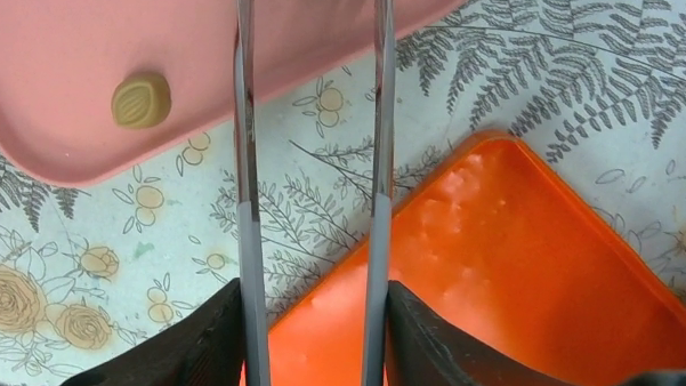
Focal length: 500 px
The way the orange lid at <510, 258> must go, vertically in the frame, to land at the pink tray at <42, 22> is up.
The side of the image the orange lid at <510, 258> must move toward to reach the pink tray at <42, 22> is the left.
